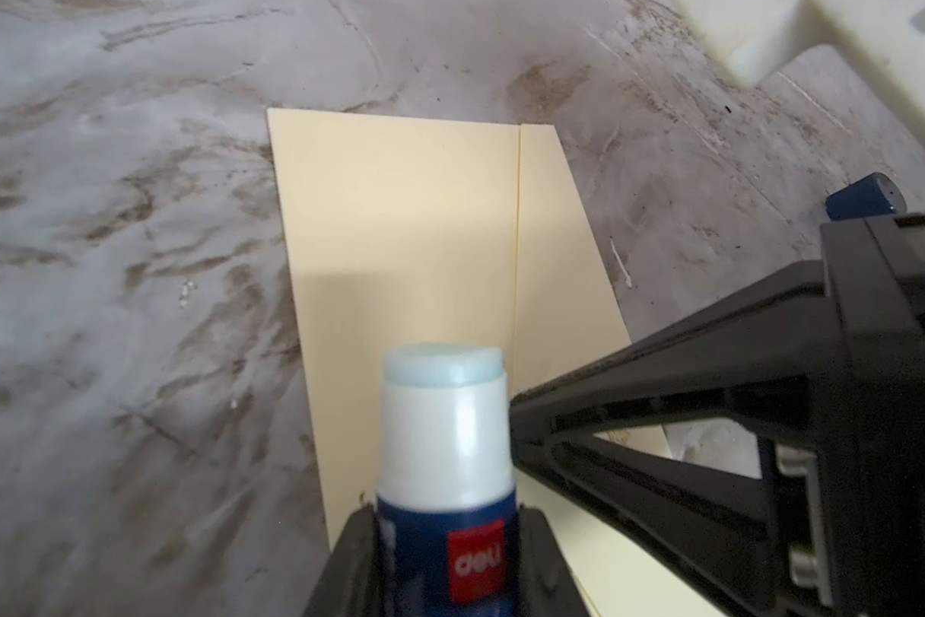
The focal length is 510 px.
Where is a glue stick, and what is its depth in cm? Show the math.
Location: (440, 446)
Edges: (379, 519), (515, 512)
Size in the image = √((515 − 379)² + (519 − 512)²) = 136 px
Physical size ≈ 2.2 cm
Distance = focal length × physical size ÷ size in the image = 510 × 2.2 ÷ 136 = 8.2 cm
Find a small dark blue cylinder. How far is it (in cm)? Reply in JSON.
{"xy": [863, 196], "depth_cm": 26.6}
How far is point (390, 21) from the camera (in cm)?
19.1
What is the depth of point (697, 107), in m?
0.263
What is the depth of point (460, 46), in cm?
20.2
